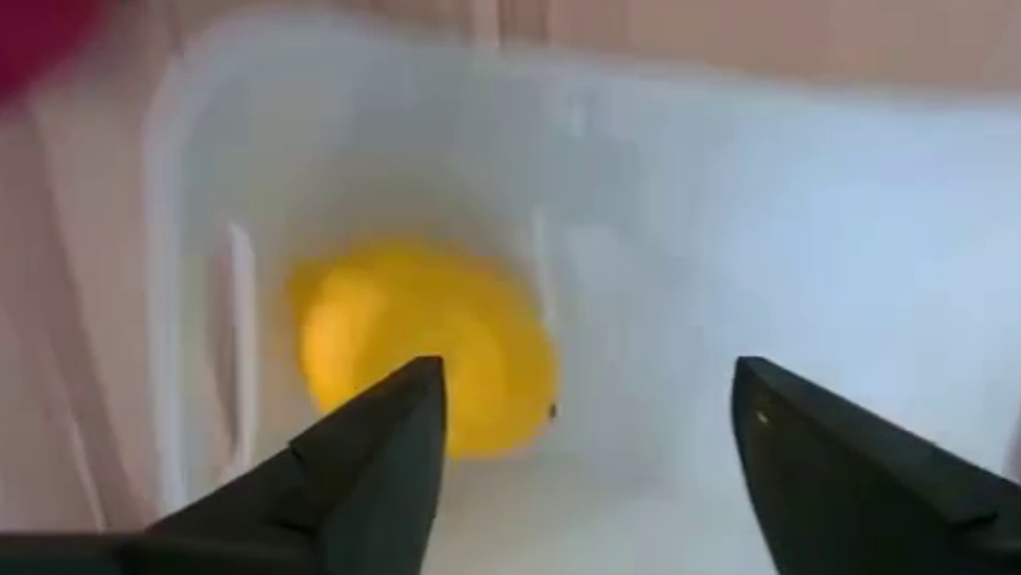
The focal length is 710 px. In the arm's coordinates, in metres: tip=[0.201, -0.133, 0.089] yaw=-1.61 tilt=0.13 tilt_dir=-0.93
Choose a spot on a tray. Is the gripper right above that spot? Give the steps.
Tray: at (879, 219)
Going straight down, the gripper lands at: (535, 246)
Gap right in the picture ≈ 0.105 m
Gap up in the picture ≈ 0.006 m
Picture right, in the arm's axes = (cos(yaw), sin(yaw)) = (cos(-1.61), sin(-1.61)) = (-0.039, -0.999)
Picture up, in the arm's axes = (-sin(yaw), cos(yaw)) = (0.999, -0.039)
Move = gap right * picture right + gap up * picture up = 0.105 * (-0.039, -0.999) + 0.006 * (0.999, -0.039) = (0.002, -0.105) m
New position = tip + move = (0.201, -0.133) + (0.002, -0.105) = (0.203, -0.238) m
Distance to move = sqrt(0.002^2 + (-0.105)^2) = 0.105 m
Lined up (within 0.02 m)? 0.105 >= 0.02, so no
